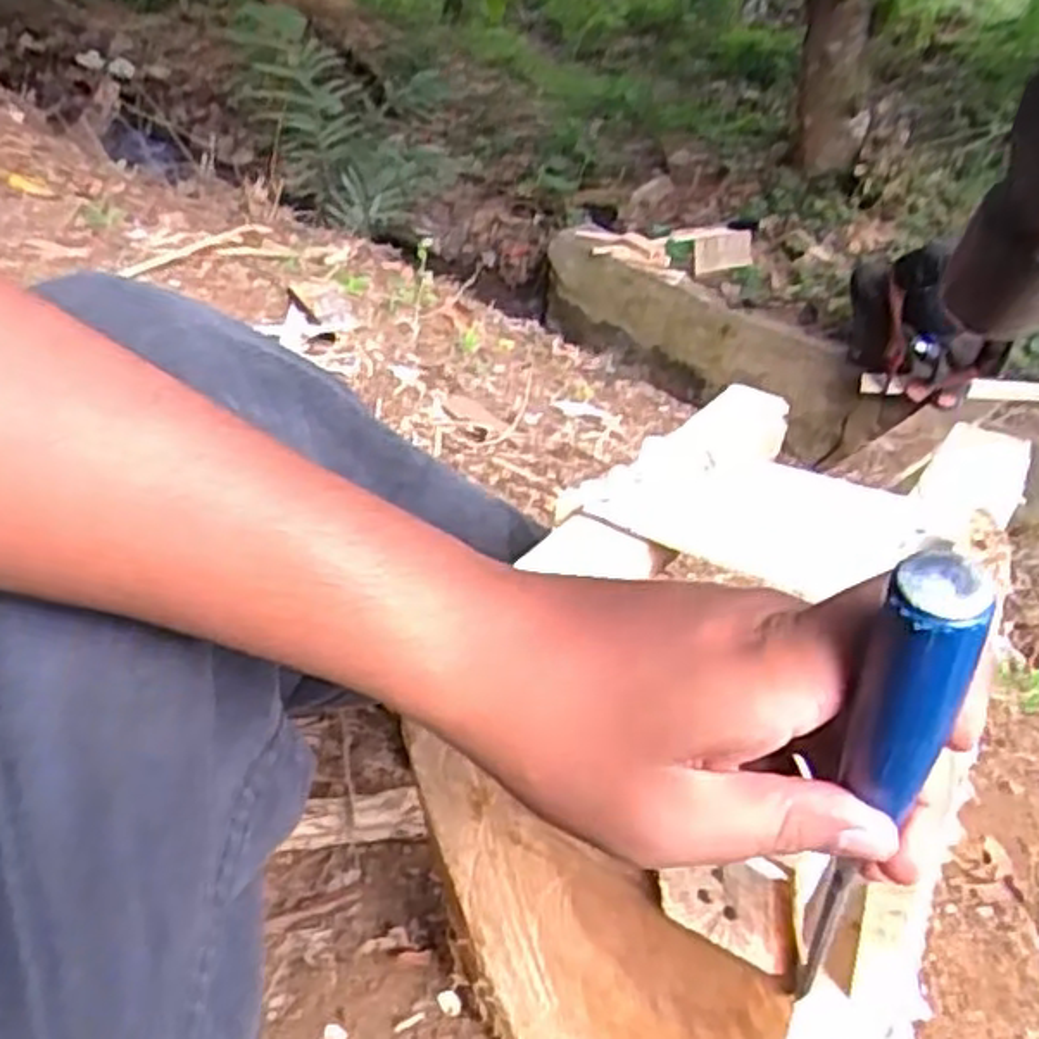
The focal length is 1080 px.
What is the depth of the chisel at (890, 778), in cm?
31.6
